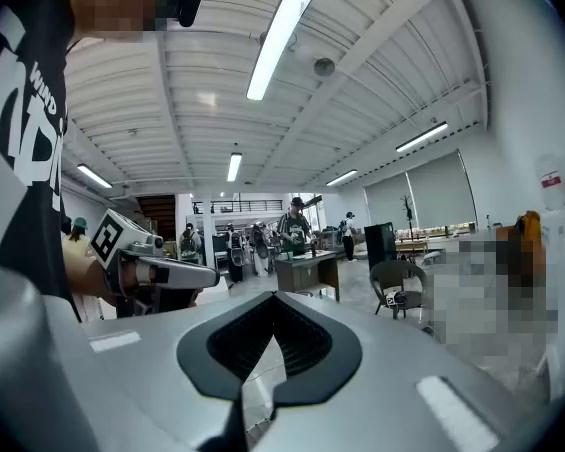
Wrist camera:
Question: How far away from the viewer does the surface at <234, 253> sit?
Answer: Around 3.63 m.

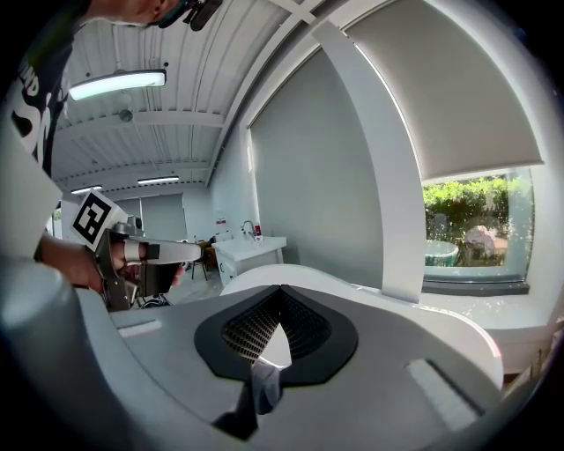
Question: How far away from the viewer does the surface at <348, 183> sit?
Answer: Around 0.82 m.

